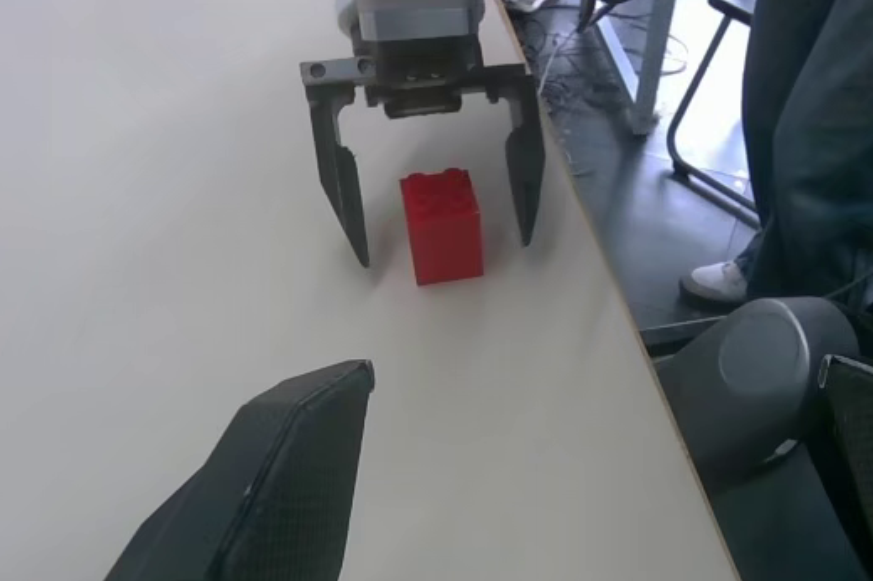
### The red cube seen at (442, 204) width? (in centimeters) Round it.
Approximately 3 centimeters

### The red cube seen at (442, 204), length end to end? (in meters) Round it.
Approximately 0.04 meters

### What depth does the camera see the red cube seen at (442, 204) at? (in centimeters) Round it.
Approximately 27 centimeters

